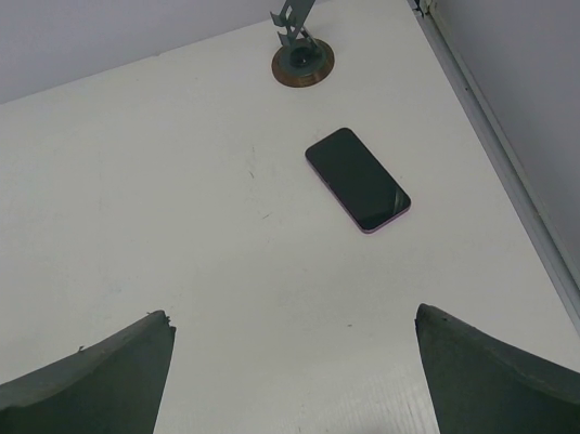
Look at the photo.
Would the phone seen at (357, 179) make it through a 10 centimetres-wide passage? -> yes
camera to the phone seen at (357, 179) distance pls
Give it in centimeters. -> approximately 52.5 centimetres
